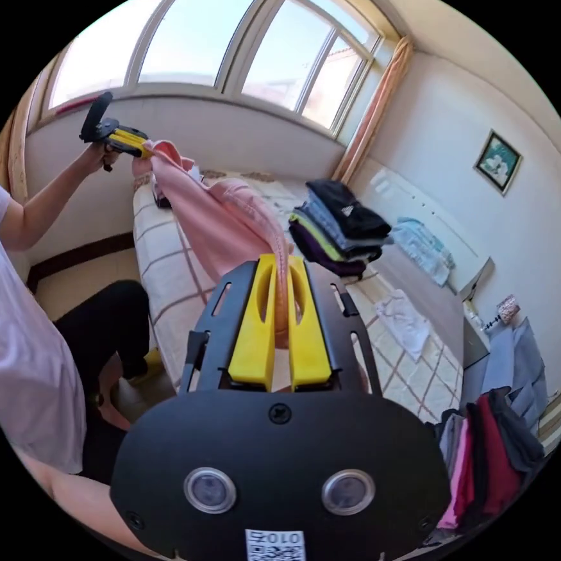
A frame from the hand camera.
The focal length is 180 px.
[INFO] nearer of point (139, 302) and point (247, 150): Point (139, 302)
[INFO] point (417, 345) / point (247, 150) distance: 65.0 inches
[INFO] point (326, 336) z distance from camera: 2.8 inches
[INFO] point (417, 345) range from camera: 24.2 inches
[INFO] real distance point (326, 336) to point (139, 302): 22.7 inches
[INFO] farther item, point (315, 125) vs point (220, 146): Point (315, 125)
